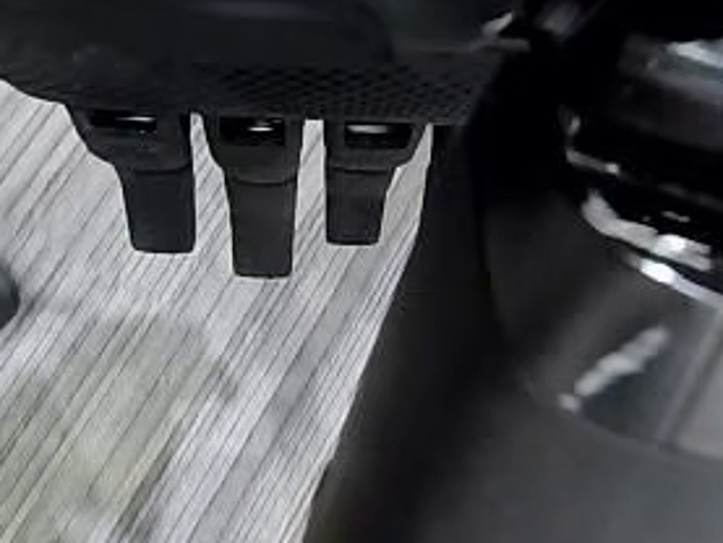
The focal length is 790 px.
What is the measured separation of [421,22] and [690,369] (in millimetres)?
36

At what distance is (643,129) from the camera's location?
0.067 meters

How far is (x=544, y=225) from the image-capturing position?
0.065 meters

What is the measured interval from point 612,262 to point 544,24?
2.0 centimetres

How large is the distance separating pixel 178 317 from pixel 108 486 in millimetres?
139

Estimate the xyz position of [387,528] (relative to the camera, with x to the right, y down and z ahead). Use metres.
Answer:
(0.003, 0.027, 0.083)

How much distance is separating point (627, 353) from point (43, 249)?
60.4cm

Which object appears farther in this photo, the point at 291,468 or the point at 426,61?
the point at 291,468

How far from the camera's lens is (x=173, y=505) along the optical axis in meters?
0.624

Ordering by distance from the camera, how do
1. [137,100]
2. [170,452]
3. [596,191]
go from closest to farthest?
1. [596,191]
2. [137,100]
3. [170,452]

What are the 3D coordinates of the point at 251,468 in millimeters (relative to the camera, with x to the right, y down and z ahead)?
(-89, 159, 644)

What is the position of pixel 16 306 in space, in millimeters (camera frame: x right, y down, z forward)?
(-254, 26, 584)

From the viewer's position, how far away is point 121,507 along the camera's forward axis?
0.612m

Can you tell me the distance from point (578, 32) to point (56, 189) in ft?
1.990

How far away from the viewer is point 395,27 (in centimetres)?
6.5

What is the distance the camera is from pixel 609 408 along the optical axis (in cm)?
6.6

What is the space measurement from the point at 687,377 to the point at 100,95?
66 mm

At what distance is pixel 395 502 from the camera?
0.266ft

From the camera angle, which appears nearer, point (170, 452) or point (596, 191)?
point (596, 191)

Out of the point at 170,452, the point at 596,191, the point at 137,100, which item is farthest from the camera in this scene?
the point at 170,452

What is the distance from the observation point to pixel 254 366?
2.130 ft

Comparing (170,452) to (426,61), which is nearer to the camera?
(426,61)

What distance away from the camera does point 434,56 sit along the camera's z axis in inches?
2.77
